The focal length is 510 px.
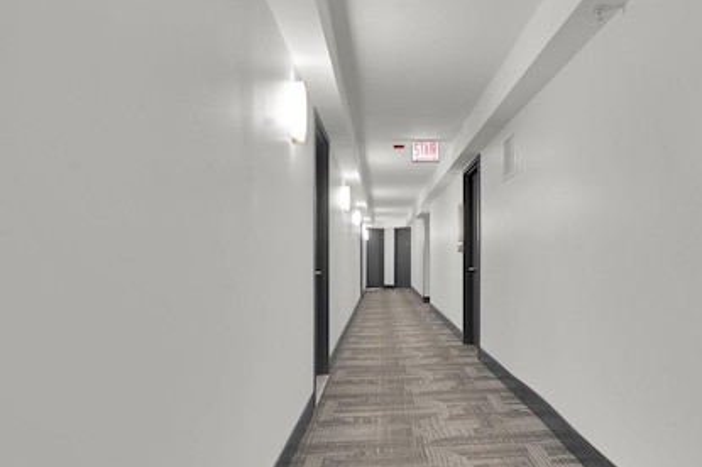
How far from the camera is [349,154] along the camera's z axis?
18.4ft

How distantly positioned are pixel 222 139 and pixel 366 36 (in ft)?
6.63

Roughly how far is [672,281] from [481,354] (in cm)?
370

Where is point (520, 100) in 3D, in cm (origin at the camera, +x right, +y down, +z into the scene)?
(128, -99, 374)

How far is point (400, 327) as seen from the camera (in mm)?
8009

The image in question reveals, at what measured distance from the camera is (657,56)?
1952 mm

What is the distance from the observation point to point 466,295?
21.0ft

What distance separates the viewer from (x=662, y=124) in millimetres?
1910

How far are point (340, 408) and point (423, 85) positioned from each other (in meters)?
2.70

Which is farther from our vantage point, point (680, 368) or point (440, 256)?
point (440, 256)

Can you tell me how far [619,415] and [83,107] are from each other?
2.38 meters

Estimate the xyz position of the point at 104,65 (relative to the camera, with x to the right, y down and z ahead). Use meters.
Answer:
(-0.45, -0.31, 1.04)

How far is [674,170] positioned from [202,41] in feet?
5.59

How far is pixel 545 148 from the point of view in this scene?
337 centimetres

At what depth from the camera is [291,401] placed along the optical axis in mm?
2936

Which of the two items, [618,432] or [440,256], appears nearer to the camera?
[618,432]

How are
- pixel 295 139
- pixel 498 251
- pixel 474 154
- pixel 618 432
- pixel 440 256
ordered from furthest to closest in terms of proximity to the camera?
1. pixel 440 256
2. pixel 474 154
3. pixel 498 251
4. pixel 295 139
5. pixel 618 432

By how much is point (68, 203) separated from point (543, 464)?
2651 mm

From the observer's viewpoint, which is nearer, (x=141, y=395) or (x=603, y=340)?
(x=141, y=395)

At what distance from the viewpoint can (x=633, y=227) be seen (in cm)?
212

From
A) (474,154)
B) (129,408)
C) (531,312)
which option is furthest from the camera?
(474,154)

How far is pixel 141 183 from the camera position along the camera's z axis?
119 cm

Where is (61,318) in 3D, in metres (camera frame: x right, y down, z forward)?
(-0.46, 0.14, 0.89)
